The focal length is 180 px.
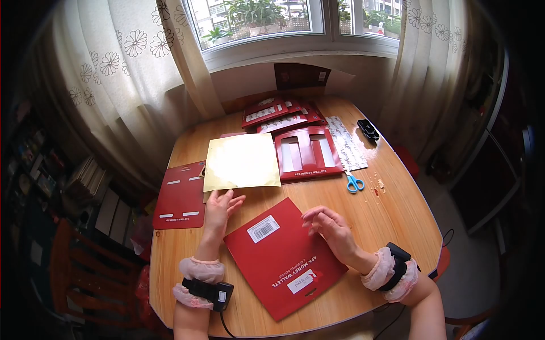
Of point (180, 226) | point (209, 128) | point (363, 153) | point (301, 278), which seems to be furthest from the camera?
point (209, 128)

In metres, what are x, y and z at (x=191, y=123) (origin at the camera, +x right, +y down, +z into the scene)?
(-0.392, -0.232, 0.794)

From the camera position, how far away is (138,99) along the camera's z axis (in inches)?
24.92

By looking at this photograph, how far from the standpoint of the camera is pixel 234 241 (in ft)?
1.257

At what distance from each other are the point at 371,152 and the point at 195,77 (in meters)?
0.718

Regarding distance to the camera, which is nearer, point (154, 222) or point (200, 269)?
point (200, 269)

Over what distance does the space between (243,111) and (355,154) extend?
53.0cm

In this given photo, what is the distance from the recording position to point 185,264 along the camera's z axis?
0.969 feet

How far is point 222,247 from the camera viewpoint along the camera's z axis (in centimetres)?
40.3

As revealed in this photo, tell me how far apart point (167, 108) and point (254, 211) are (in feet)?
2.020

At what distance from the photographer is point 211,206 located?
0.375m

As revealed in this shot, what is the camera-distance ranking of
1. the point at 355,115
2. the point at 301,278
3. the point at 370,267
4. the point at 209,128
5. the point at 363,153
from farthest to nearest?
the point at 209,128, the point at 355,115, the point at 363,153, the point at 301,278, the point at 370,267

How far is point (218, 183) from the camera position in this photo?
0.452 metres

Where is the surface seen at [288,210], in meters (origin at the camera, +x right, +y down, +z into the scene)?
(0.047, 0.099, 0.416)

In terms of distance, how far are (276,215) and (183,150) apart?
0.495 meters

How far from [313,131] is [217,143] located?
49.9 centimetres

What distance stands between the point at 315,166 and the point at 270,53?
53.7 centimetres

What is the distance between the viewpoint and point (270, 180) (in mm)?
471

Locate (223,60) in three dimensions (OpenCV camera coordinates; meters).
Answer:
(-0.203, -0.488, 0.647)

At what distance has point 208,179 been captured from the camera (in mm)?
465

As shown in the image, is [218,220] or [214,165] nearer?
[218,220]

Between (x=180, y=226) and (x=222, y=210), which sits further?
(x=180, y=226)

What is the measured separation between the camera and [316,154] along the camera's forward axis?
1.732ft
